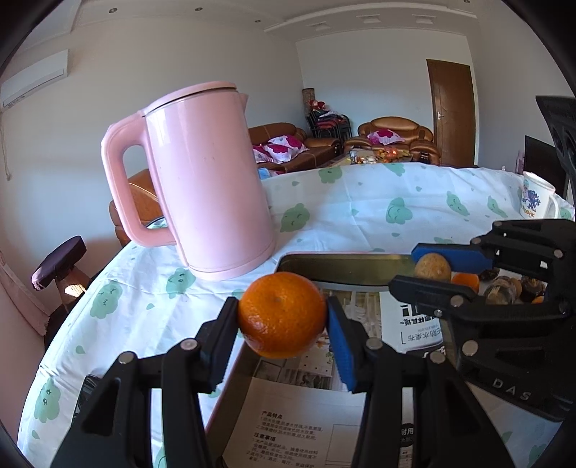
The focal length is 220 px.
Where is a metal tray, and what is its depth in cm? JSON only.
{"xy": [345, 266], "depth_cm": 20.6}
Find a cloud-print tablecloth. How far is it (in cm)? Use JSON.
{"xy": [360, 208], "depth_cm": 34.4}
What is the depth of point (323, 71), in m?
3.34
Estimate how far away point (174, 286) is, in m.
0.26
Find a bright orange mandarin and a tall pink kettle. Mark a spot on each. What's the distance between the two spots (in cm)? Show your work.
Bright orange mandarin: pixel (282, 314), depth ≈ 9.7 cm
Tall pink kettle: pixel (205, 179), depth ≈ 21.8 cm
Offset in the image plane ≈ 13.1 cm
Depth offset = 21.8 - 9.7 = 12.1 cm
Straight-line distance = sqrt(offset in the image plane^2 + depth offset^2) = sqrt(13.1^2 + 12.1^2) = 17.8 cm
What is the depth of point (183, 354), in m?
0.07
